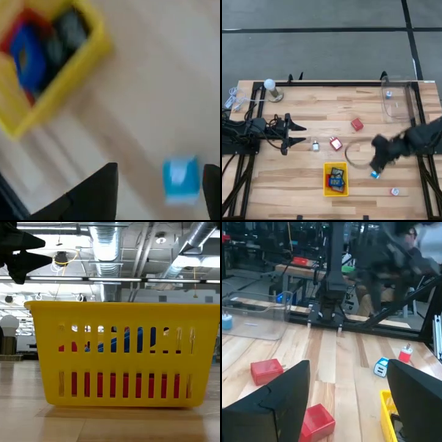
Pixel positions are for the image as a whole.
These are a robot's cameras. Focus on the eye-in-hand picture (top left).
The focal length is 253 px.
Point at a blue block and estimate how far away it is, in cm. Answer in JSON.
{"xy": [182, 180], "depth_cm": 22.7}
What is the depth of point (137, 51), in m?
0.261
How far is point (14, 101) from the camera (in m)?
0.294
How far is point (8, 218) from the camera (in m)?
0.345
